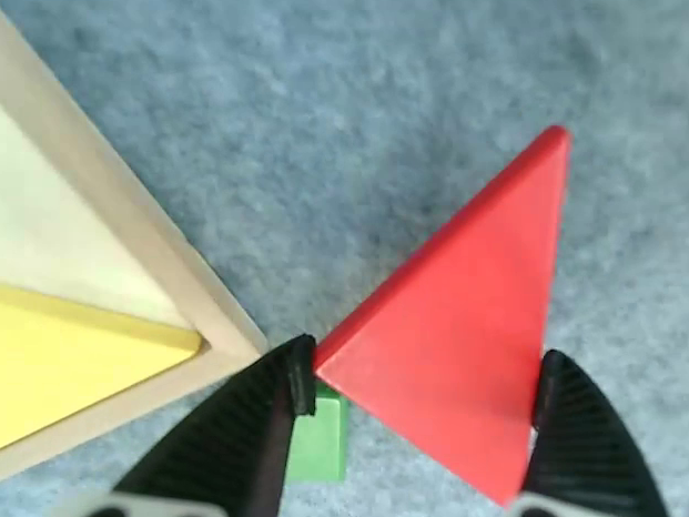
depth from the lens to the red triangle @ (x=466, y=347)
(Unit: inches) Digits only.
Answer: 4
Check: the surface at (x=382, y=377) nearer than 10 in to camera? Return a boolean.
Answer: True
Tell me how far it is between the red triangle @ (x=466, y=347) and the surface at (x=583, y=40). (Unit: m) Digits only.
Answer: 0.07
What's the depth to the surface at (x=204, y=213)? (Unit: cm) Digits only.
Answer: 13
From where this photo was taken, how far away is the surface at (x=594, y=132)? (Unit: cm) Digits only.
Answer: 11
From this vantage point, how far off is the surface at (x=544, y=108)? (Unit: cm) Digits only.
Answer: 11
